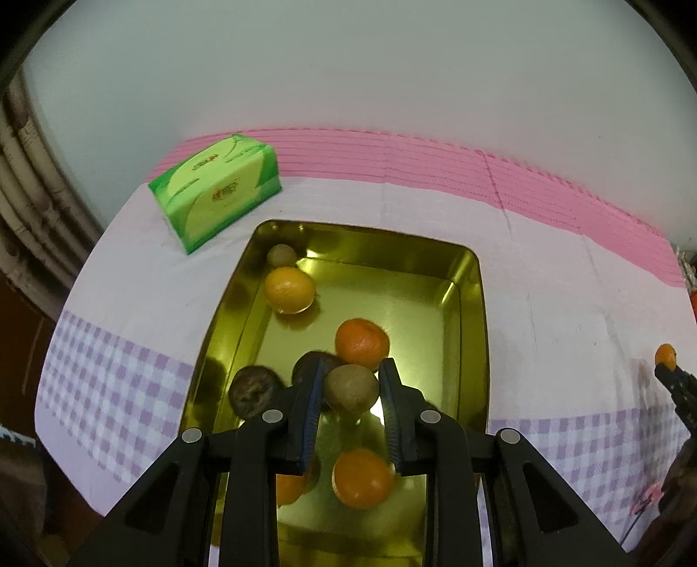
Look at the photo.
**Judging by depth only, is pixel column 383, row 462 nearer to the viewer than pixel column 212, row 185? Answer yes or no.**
Yes

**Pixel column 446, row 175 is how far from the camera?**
31.5 centimeters

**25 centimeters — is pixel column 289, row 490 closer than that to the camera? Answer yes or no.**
Yes

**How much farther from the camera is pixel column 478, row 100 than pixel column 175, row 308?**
7.3 centimeters

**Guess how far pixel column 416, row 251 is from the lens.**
20.3 centimeters

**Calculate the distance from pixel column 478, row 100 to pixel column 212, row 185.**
37.9 centimeters

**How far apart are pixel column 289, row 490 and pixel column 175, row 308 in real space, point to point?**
18.7 centimeters

